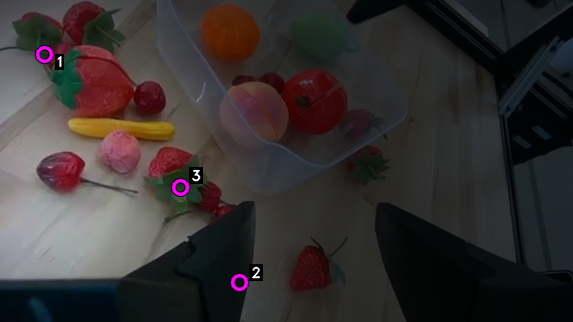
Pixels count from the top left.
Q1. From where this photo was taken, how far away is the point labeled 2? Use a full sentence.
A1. Relative to the camera, the point labeled 2 sits at a depth of 8.4cm.

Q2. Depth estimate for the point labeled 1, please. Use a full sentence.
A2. The point labeled 1 has a depth from the camera of 21.7cm.

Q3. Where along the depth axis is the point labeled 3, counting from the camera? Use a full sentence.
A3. In camera coordinates, the point labeled 3 has a depth of 20.9cm.

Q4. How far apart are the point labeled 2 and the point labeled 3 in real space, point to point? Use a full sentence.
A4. Going straight from the point labeled 2 to the point labeled 3 covers 13.8cm.

